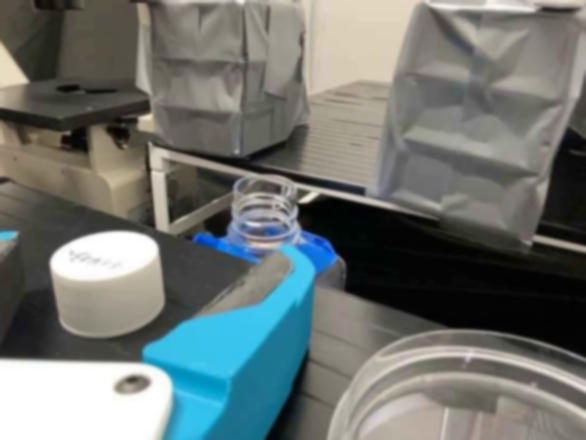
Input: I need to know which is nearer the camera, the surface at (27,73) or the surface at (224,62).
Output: The surface at (224,62)
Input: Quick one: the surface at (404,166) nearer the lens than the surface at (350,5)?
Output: Yes
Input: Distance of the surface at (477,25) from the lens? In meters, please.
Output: 0.229m
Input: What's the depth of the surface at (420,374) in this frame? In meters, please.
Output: 0.150m
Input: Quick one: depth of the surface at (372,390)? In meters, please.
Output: 0.141m
